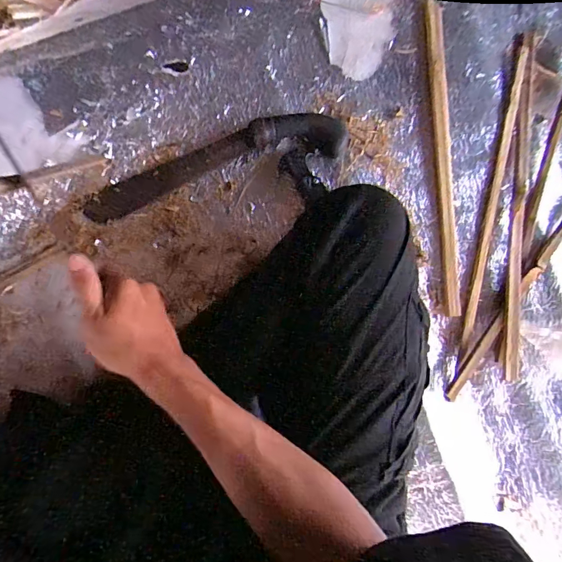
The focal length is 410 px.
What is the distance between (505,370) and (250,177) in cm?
45.2

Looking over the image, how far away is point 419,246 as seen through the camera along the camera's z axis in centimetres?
59.2

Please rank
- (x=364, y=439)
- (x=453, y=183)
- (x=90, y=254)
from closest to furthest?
(x=364, y=439)
(x=90, y=254)
(x=453, y=183)

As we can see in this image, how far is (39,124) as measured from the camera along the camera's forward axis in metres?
0.525

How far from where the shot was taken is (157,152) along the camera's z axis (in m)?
0.556

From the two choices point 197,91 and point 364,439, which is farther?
point 197,91

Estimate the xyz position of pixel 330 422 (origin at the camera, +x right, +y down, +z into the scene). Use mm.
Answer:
(53, 150, 431)

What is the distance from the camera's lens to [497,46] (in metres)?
0.605

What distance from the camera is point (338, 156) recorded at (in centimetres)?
58.0

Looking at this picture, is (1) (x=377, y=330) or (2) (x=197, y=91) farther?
(2) (x=197, y=91)

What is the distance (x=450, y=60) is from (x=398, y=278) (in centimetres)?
38.3

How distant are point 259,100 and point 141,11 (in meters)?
0.204

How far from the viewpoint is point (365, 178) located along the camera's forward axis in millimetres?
581

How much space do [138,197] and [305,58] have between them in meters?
0.309

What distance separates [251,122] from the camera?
0.569m

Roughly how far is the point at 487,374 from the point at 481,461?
5.07 inches

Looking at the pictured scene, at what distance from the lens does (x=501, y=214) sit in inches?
23.47

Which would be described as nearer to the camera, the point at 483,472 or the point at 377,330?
the point at 377,330

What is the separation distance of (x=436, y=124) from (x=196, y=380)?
49.1 centimetres

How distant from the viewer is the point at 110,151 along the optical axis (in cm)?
54.4

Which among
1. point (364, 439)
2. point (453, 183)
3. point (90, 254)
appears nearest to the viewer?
point (364, 439)

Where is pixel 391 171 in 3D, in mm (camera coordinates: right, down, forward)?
(160, -159, 591)

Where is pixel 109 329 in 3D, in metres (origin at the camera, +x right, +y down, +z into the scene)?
(-0.154, 0.043, 0.364)
